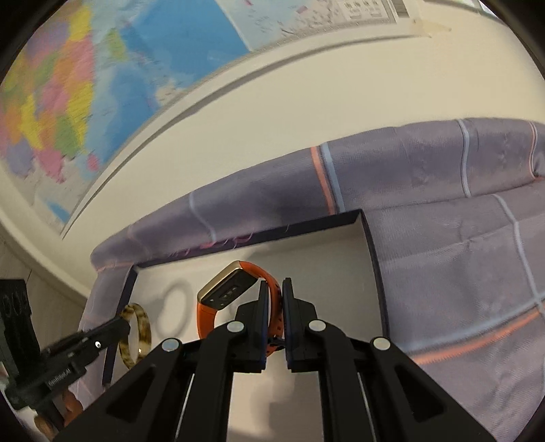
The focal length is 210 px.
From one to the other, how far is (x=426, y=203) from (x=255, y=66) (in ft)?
0.629

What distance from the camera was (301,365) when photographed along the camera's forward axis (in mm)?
63

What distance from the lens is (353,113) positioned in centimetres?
16.4

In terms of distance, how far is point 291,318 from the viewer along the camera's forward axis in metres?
0.084

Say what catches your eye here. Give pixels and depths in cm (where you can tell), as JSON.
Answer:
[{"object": "coloured map", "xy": [102, 68]}, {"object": "watch", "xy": [234, 292], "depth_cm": 14.0}, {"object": "purple cloth", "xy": [442, 238], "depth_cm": 12.2}]

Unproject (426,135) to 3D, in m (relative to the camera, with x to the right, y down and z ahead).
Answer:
(0.150, -0.098, 0.146)

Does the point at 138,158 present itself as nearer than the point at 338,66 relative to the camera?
No

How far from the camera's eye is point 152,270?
0.806ft

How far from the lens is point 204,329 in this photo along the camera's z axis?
0.129m

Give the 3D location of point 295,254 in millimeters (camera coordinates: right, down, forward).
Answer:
(18, 16, 177)

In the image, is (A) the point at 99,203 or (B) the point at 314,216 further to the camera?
(A) the point at 99,203

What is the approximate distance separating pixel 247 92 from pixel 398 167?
16.3cm

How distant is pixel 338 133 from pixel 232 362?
0.674 feet

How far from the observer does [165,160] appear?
22.3cm

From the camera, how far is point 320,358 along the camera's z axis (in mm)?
64

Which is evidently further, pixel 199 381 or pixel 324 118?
pixel 324 118

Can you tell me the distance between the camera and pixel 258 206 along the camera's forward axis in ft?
0.772

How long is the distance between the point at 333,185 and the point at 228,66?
15.7 centimetres
